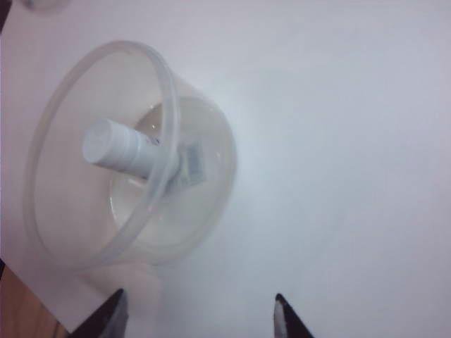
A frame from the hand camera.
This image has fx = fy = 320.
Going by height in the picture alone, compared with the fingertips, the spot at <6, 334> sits lower.
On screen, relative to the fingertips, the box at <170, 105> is higher.
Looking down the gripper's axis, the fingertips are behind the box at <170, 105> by 10.2 centimetres.
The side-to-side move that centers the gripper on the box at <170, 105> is 2.5 centimetres left.
